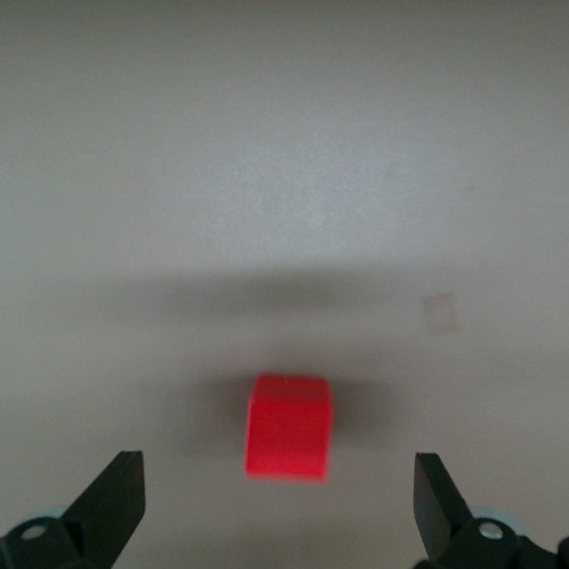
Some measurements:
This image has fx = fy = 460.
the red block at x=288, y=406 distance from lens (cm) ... 27.0
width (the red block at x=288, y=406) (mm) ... 49
